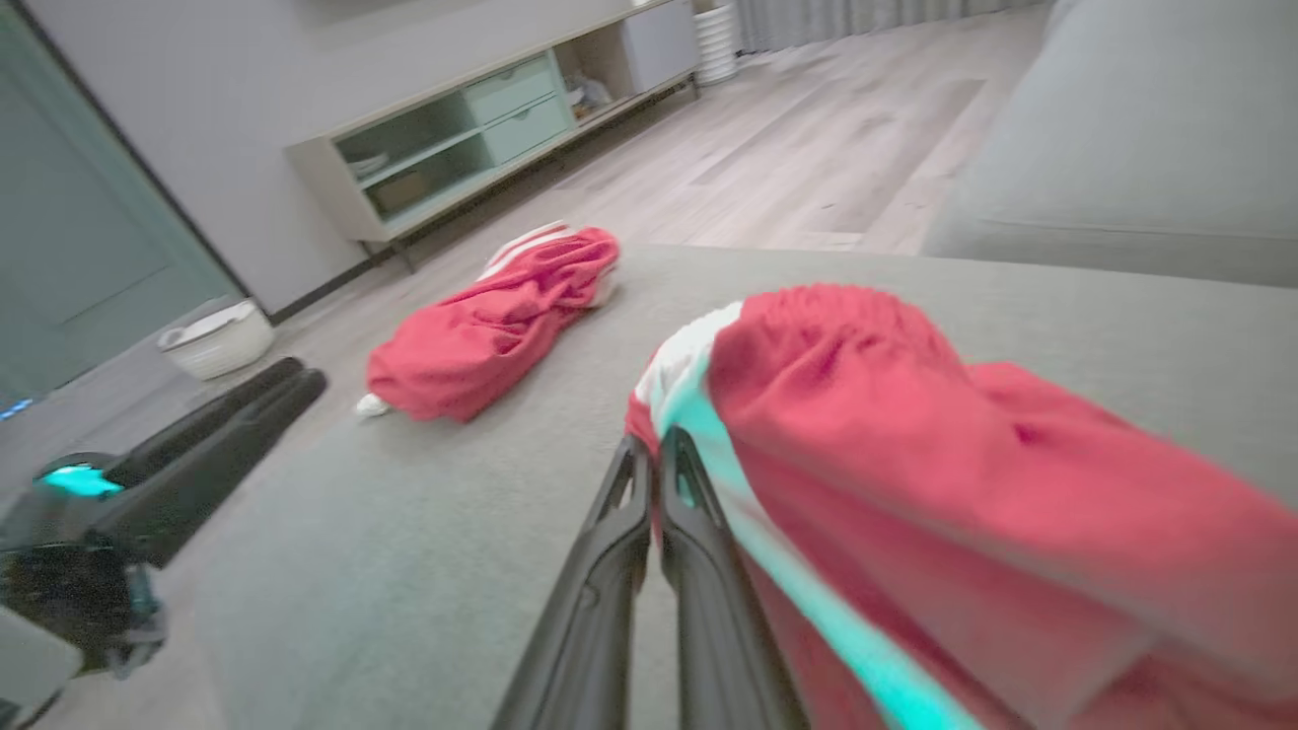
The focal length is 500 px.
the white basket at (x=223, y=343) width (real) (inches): 8
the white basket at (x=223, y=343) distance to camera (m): 1.69
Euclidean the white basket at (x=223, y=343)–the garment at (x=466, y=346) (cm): 191
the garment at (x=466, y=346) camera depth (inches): 13
